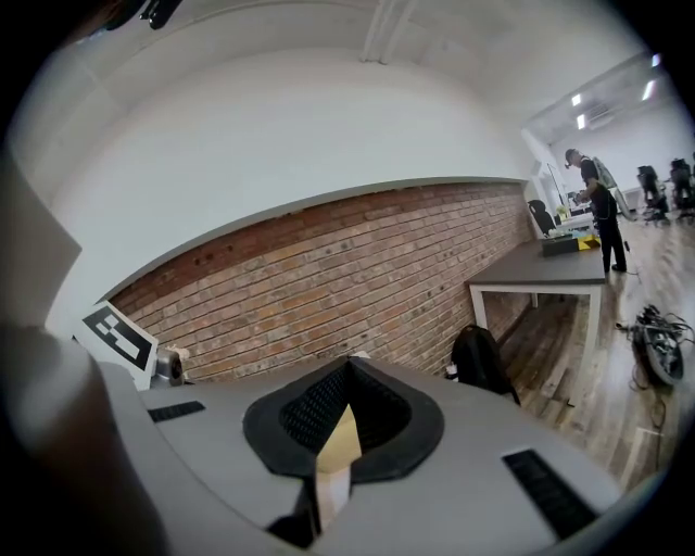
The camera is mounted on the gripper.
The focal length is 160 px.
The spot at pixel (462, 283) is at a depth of 0.98 m.
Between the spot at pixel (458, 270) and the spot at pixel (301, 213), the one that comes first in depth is the spot at pixel (301, 213).
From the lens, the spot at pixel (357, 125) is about 0.72 m away.
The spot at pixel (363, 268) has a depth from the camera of 0.83 m.
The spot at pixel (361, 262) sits 0.83 m from the camera.
